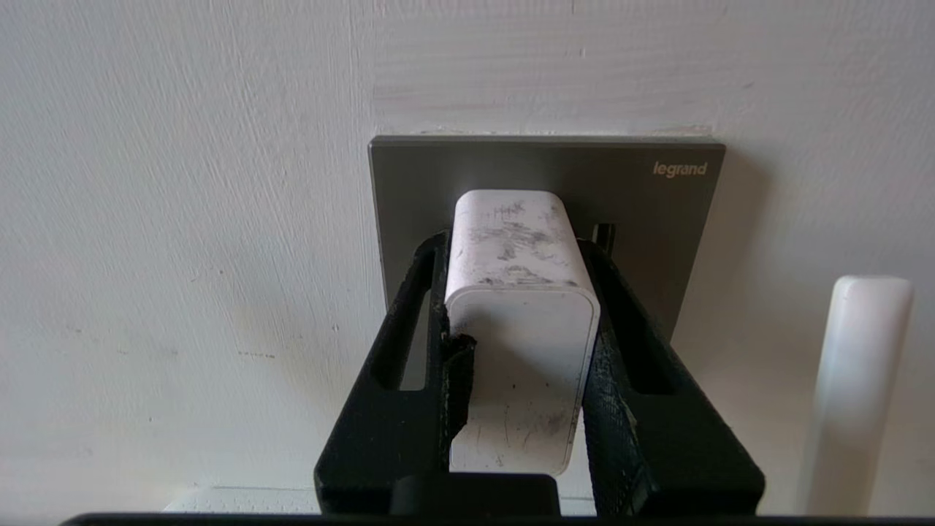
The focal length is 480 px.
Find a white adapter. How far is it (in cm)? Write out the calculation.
Location: (514, 321)
Opposite edges: (450, 327), (594, 337)
Size in the image = sqrt((594 - 450)**2 + (337 - 327)**2) = 144 px
Physical size ~ 2.8 cm
Distance = focal length * physical size / size in the image = 480 * 2.8 / 144 = 9.3 cm
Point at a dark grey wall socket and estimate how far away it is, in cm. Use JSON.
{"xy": [657, 212], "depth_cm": 12.3}
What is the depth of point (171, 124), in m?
0.12
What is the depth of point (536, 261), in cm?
9.6
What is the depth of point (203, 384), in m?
0.17
